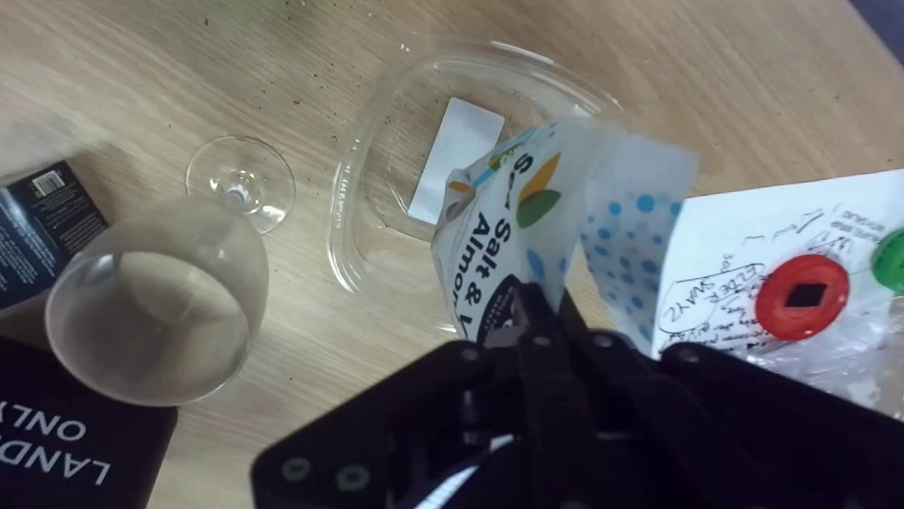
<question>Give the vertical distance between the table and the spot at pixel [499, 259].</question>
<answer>approx. 23.1 cm</answer>
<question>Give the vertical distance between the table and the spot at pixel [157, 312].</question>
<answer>approx. 19.5 cm</answer>
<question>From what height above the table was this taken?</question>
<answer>approx. 40.0 cm</answer>
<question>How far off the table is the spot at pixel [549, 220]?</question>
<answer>approx. 24.4 cm</answer>
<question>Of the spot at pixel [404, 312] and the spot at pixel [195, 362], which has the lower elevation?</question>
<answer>the spot at pixel [404, 312]</answer>
